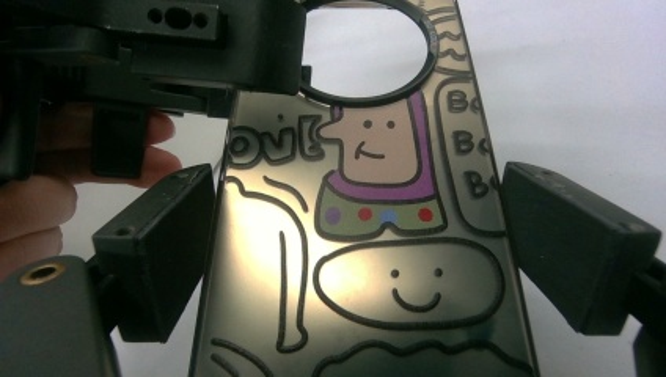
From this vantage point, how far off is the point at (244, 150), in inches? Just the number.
3.6
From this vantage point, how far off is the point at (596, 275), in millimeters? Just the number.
63
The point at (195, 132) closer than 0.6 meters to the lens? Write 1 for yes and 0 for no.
1
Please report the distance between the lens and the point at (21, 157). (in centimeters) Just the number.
11.1
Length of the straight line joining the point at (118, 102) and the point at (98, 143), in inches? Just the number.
0.8
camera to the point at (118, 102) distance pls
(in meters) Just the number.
0.136
